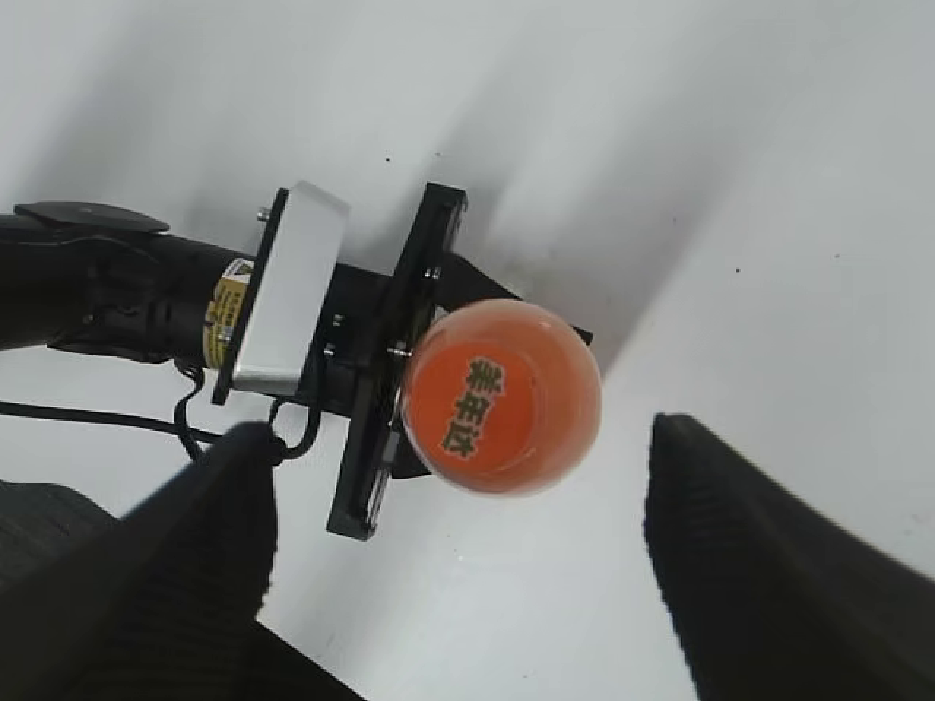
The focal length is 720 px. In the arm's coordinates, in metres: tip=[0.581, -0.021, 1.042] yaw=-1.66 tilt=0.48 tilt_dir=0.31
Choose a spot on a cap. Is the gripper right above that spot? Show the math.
Cap: pixel (490, 397)
Spot straight below the gripper: (490, 445)
Gap right in the image ≈ 0.000 m
Gap up in the image ≈ 0.010 m
Image right, in the arm's axes = (cos(yaw), sin(yaw)) = (cos(-1.66), sin(-1.66)) = (-0.089, -0.996)
Image up, in the arm's axes = (-sin(yaw), cos(yaw)) = (0.996, -0.089)
Move = gap right * image right + gap up * image up = 0.000 * (-0.089, -0.996) + 0.010 * (0.996, -0.089) = (0.010, -0.001) m
New position = tip + move = (0.581, -0.021) + (0.010, -0.001) = (0.591, -0.022) m
Length of the move = sqrt(0.010^2 + (-0.001)^2) = 0.010 m
Lined up (within 0.02 m)? 0.010 < 0.02, so yes
